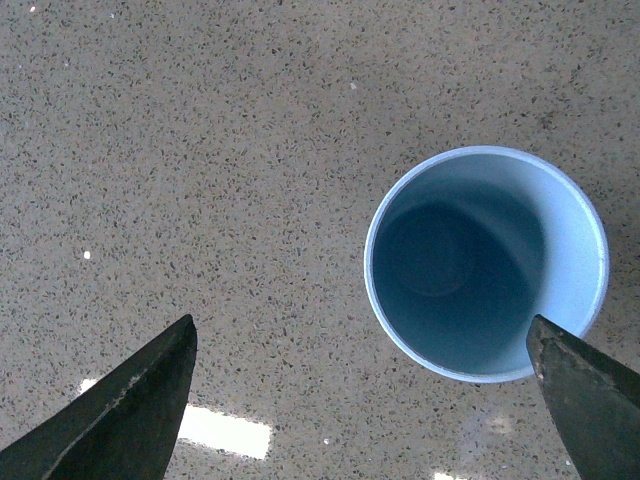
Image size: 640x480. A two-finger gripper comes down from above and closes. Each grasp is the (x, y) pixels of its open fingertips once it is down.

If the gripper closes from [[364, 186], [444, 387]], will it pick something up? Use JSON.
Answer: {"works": true}

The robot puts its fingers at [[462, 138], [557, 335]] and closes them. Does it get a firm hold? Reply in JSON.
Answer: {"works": true}

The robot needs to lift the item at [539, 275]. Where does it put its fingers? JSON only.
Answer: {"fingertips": [[414, 156], [437, 377]]}

